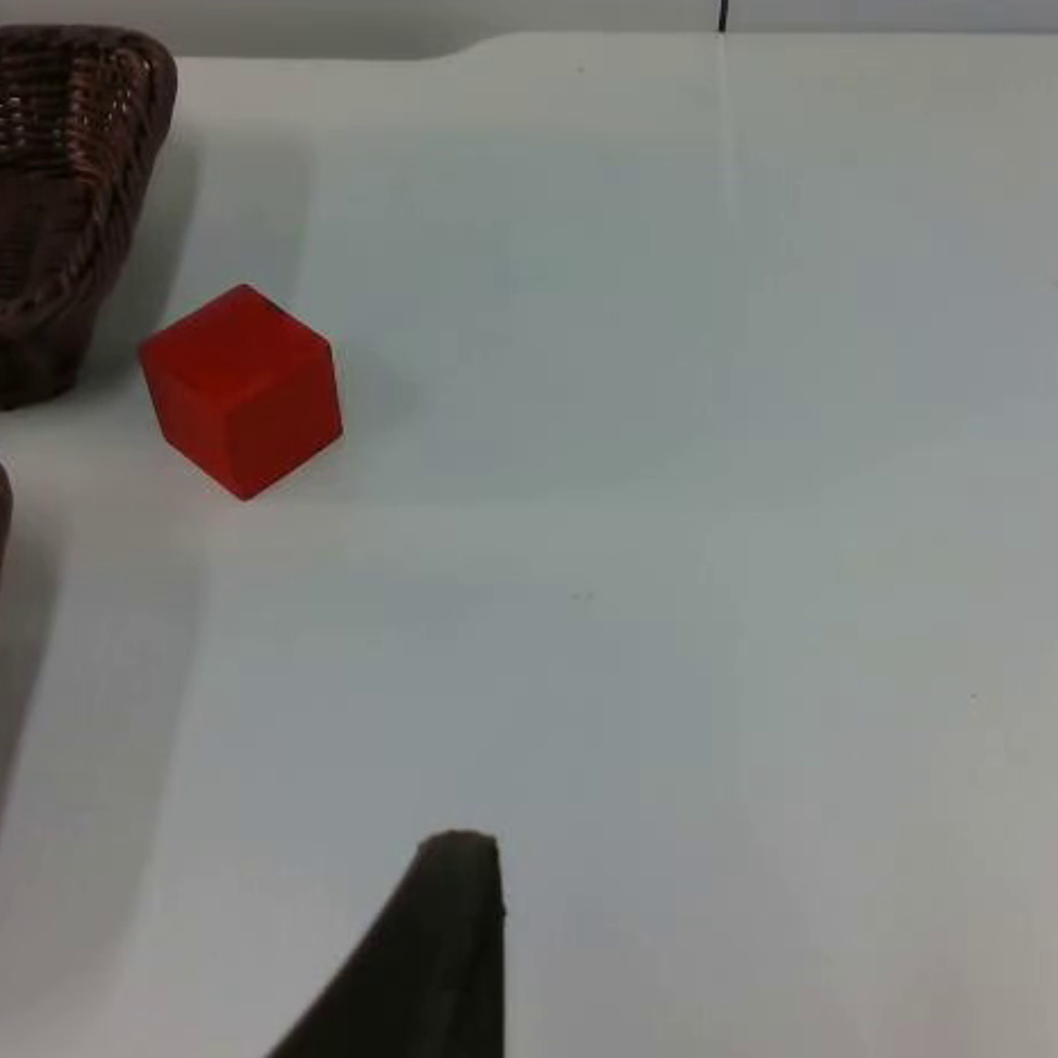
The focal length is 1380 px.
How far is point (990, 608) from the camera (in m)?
0.484
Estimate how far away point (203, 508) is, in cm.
51.3
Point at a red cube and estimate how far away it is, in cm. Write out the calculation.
Location: (244, 390)
Endpoints: (200, 309), (292, 471)
Size in pixels = √((292 - 200)² + (471 - 309)²) = 186 px
Physical size ≈ 6.7 cm
Depth = focal length × physical size / size in pixels = 1380 × 6.7 / 186 = 49.7 cm
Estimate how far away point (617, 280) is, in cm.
59.9
